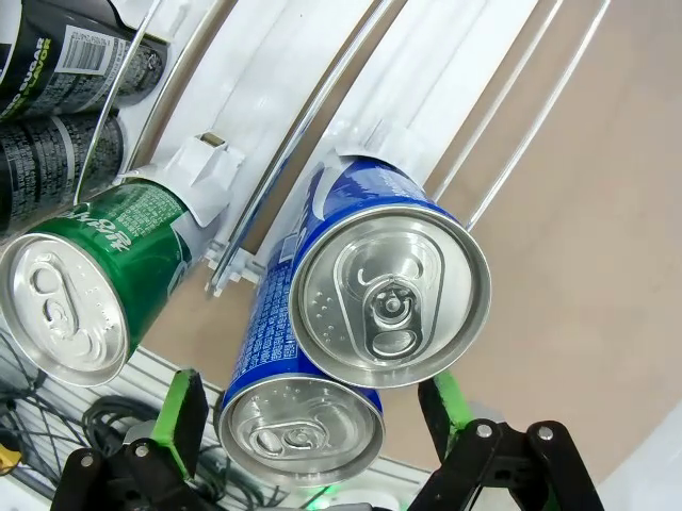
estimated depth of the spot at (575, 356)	29 centimetres.
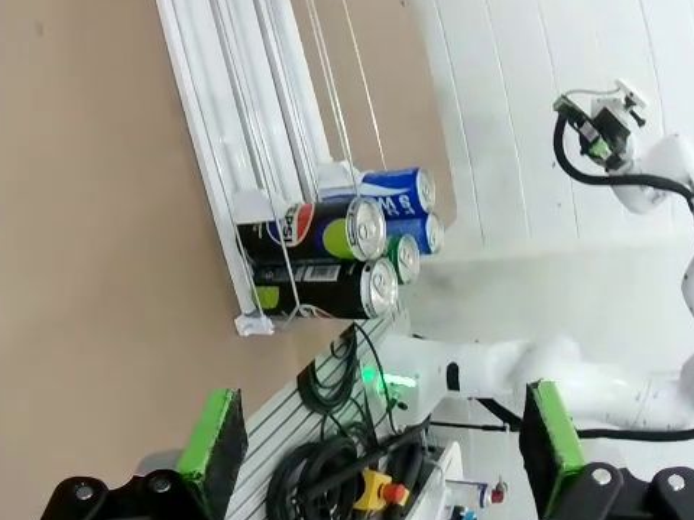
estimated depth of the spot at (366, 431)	100 centimetres.
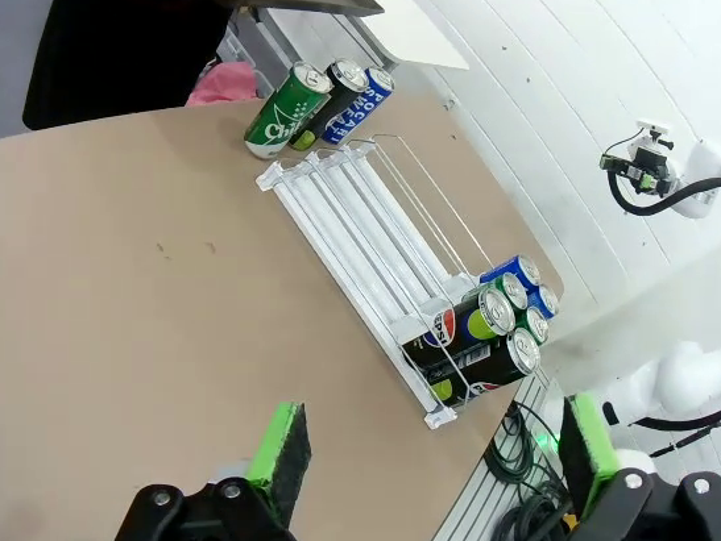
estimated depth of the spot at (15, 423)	28 centimetres.
